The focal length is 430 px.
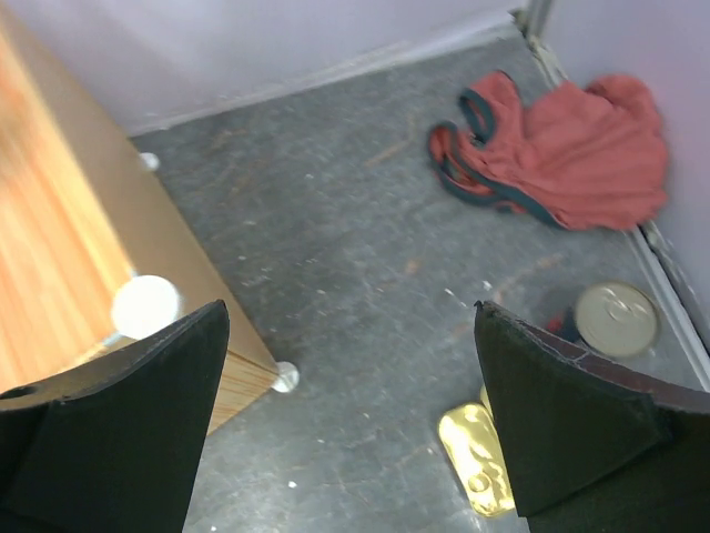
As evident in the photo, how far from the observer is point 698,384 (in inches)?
18.41

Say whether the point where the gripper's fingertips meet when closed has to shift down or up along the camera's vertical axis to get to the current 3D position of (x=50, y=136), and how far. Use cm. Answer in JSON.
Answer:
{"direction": "up", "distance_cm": 11.1}

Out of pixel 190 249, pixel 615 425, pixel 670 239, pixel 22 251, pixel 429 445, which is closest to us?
pixel 615 425

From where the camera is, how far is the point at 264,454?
49.6 centimetres

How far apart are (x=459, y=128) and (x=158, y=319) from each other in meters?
0.521

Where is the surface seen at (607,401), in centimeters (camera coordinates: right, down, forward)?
(4.2, 2.2, 7.2)

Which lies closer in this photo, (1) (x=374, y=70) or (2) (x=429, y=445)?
(2) (x=429, y=445)

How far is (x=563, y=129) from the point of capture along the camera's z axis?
54.5 cm

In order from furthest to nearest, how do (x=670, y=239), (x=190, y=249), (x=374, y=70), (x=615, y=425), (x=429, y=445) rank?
(x=374, y=70) → (x=670, y=239) → (x=190, y=249) → (x=429, y=445) → (x=615, y=425)

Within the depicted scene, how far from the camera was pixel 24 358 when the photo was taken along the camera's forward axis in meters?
0.253

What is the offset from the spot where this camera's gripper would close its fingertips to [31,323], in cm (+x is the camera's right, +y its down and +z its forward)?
(-19.5, 1.7, 11.2)

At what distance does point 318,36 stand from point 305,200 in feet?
0.790

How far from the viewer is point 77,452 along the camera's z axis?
0.069 metres

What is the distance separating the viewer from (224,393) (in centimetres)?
42.7

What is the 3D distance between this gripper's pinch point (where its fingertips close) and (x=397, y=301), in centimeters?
39.8

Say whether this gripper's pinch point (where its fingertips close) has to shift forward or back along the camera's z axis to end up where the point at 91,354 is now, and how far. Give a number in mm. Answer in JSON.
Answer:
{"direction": "forward", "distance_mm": 87}

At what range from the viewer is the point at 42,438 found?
62 mm

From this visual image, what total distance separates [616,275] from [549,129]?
0.660ft

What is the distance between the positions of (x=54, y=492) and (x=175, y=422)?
0.041m

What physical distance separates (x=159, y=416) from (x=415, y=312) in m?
0.453

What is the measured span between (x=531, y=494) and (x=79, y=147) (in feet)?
1.214

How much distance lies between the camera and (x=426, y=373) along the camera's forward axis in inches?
19.96

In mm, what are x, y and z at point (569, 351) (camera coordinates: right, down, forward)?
(50, 19, 99)

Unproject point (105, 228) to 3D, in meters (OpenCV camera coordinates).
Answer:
(-0.162, -0.026, 0.279)

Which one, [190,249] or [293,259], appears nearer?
[190,249]

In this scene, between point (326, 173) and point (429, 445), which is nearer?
point (429, 445)

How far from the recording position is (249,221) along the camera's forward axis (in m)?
0.610
